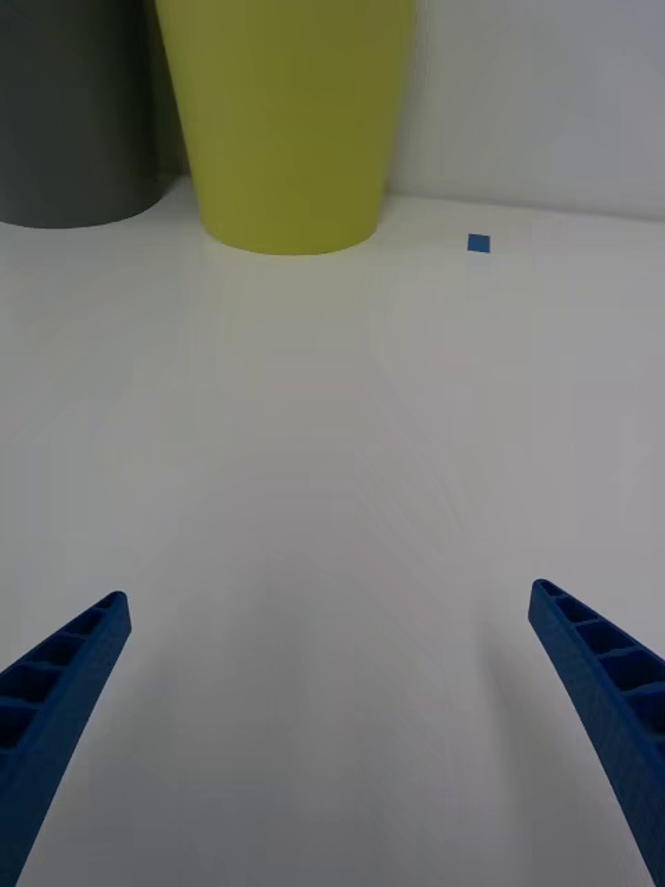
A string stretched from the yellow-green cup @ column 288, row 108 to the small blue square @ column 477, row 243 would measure 0.199 m.
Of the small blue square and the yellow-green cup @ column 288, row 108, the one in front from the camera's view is the yellow-green cup.
